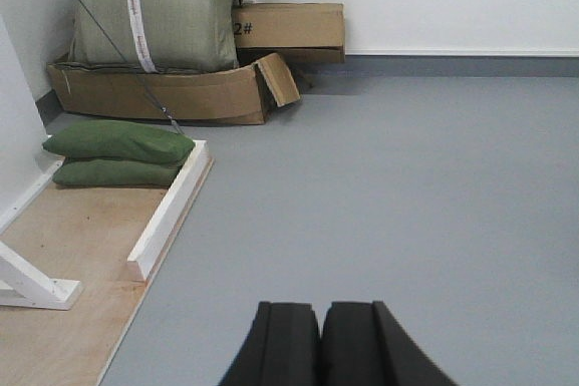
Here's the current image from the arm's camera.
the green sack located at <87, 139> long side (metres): 0.5
